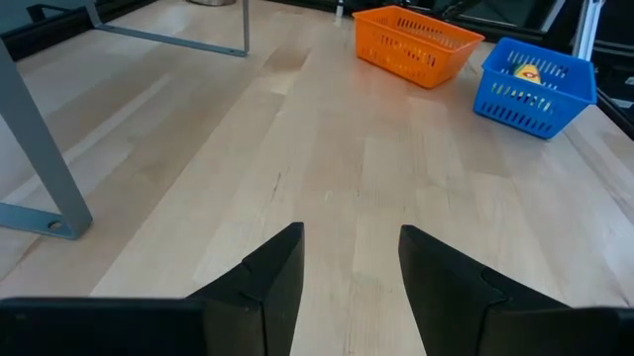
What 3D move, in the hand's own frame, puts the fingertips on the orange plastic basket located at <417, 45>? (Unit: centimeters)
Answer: The gripper should go 11.1cm right, 7.7cm up and 33.8cm forward.
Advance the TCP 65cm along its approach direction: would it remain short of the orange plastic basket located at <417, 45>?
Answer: No
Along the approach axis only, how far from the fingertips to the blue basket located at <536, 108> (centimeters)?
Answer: About 24.9cm along the axis.
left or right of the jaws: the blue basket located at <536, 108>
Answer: For the blue basket located at <536, 108>, it's right.
